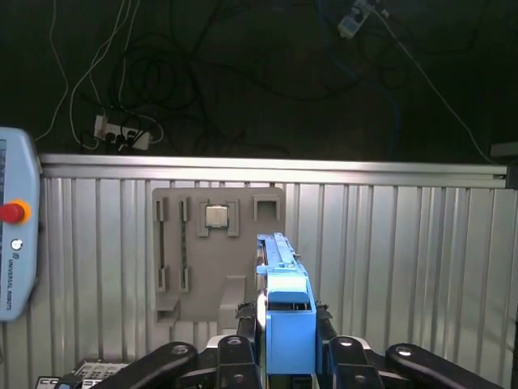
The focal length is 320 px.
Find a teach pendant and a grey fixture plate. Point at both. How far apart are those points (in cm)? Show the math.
Teach pendant: pixel (12, 236), depth ~ 47.5 cm
Grey fixture plate: pixel (214, 242), depth ~ 50.8 cm
Offset in the image plane ~ 30.0 cm
Depth offset = 50.8 - 47.5 = 3.3 cm
Distance = sqrt(offset in the image plane**2 + depth offset**2) = sqrt(30.0**2 + 3.3**2) = 30.2 cm
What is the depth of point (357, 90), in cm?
131.7
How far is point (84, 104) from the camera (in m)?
1.318
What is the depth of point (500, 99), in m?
1.326
